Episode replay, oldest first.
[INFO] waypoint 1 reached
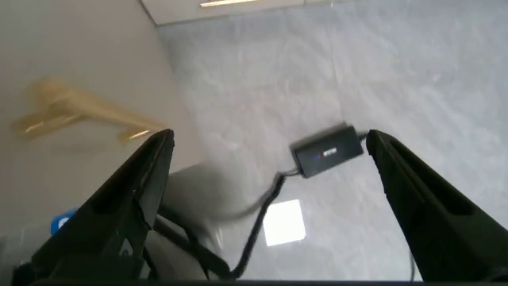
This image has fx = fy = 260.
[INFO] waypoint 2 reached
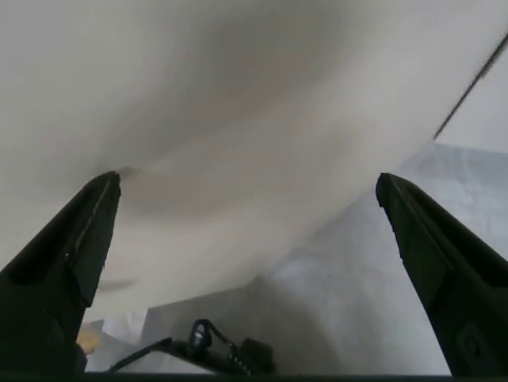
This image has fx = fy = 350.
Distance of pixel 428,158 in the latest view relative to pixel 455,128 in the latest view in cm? 17.3 centimetres
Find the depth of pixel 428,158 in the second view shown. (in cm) 68.9 centimetres
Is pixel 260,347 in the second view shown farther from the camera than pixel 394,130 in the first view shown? No
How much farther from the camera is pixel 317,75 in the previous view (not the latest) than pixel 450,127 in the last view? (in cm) 30.9 centimetres
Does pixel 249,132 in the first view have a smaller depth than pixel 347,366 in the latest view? No
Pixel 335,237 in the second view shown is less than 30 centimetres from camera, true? No
